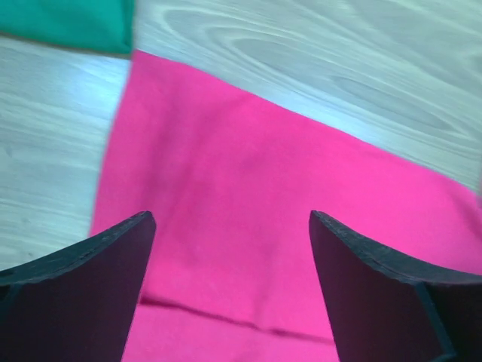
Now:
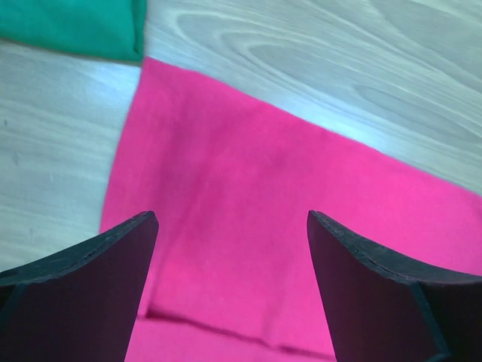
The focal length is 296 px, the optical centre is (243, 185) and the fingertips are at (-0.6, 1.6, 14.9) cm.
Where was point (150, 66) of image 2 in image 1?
[139, 58]
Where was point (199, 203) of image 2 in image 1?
[188, 191]
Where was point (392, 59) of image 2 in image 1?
[366, 52]
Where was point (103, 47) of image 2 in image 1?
[94, 39]
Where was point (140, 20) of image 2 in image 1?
[128, 15]
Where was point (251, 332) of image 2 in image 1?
[242, 316]
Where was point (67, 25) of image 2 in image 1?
[59, 18]
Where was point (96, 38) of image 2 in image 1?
[87, 31]
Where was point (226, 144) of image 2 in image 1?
[213, 133]
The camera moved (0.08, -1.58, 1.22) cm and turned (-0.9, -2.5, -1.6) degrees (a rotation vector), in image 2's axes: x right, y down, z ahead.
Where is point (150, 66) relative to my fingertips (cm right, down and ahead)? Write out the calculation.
In image 1: (139, 58)
Lens distortion: small
With the camera's turn undone = (139, 58) rotated by (0.9, 2.5, 1.6) degrees = (156, 52)
Parallax in y = 52 - 66 = -14 px
Pixels from centre = 52 - 185 = -133 px
Depth = (focal length * move down - pixels from centre * move ahead) / parallax = (296 * (-1.58) - (-133) * 1.22) / (-14) = (-467.68 - (-162.26)) / (-14) = -305.42 / (-14) = 21.8 cm
Right of the camera = (x - centre x) * depth / focal length = (150 - 243) * 21.8 / 296 = -6.8 cm
Down from the camera = (y - centre y) * depth / focal length = (66 - 185) * 21.8 / 296 = -8.8 cm
From the fingertips = (right, down, depth) - fingertips = (-6.8, -8.8, 21.8) - (-0.6, 1.6, 14.9) = (-6.2, -10.4, 6.9) cm
Between the fingers? no
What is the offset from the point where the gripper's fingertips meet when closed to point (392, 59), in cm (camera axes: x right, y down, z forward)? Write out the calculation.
In image 1: (366, 52)
Lens distortion: small
With the camera's turn undone = (366, 52) rotated by (0.9, 2.5, 1.6) degrees = (386, 47)
Parallax in y = 47 - 59 = -12 px
Pixels from centre = 47 - 185 = -138 px
Depth = (focal length * move down - pixels from centre * move ahead) / parallax = (296 * (-1.58) - (-138) * 1.22) / (-12) = (-467.68 - (-168.36)) / (-12) = -299.32 / (-12) = 24.9 cm
Right of the camera ≈ 12.7 cm
Down from the camera ≈ -10.8 cm
From the fingertips = (right, down, depth) - fingertips = (12.7, -10.8, 24.9) - (-0.6, 1.6, 14.9) = (13.3, -12.4, 10.0) cm
Between the fingers? no
